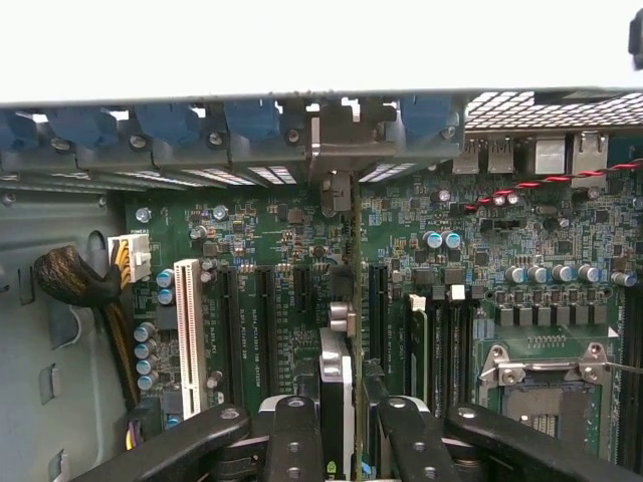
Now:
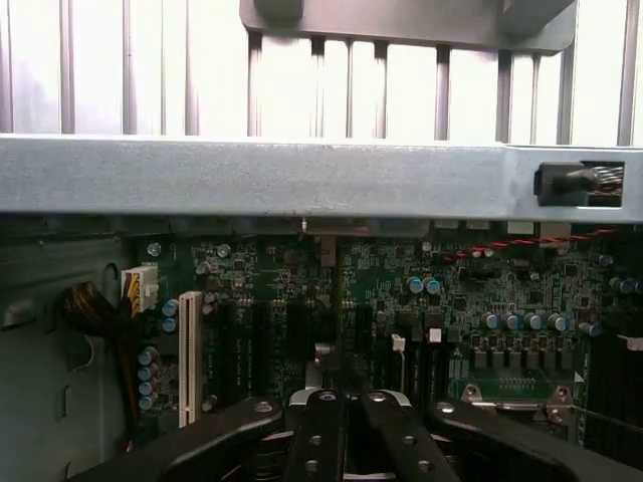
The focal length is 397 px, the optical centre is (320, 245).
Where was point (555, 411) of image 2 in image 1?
[588, 369]
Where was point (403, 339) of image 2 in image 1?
[423, 299]
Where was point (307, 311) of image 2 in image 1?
[316, 275]
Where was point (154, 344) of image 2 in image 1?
[150, 320]
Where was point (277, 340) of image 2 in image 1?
[285, 308]
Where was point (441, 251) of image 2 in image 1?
[460, 201]
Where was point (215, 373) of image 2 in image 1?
[219, 346]
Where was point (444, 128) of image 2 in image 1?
hidden
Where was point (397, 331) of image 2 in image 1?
[415, 292]
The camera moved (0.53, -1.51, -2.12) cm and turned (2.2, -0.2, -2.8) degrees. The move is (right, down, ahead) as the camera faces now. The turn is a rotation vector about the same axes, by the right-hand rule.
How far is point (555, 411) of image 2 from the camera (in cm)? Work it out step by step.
In image 1: (588, 369)
Lens distortion: small
Corrected for the turn = (588, 369) rotated by (-2.2, 0.2, 2.8) degrees = (587, 400)
Parallax in x = 587 - 555 = 32 px
Pixels from centre = 587 - 320 = 267 px
Depth = (focal length * move right - pixels from centre * move ahead) / parallax = (397 * 0.53 - 267 * (-2.12)) / 32 = (210.41 - (-566.04)) / 32 = 776.45 / 32 = 24.3 cm
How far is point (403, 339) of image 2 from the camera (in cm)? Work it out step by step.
In image 1: (423, 299)
Lens distortion: small
Corrected for the turn = (423, 299) rotated by (-2.2, 0.2, 2.8) degrees = (422, 320)
Parallax in x = 422 - 403 = 19 px
Pixels from centre = 422 - 320 = 102 px
Depth = (focal length * move right - pixels from centre * move ahead) / parallax = (397 * 0.53 - 102 * (-2.12)) / 19 = (210.41 - (-216.24)) / 19 = 426.65 / 19 = 22.5 cm
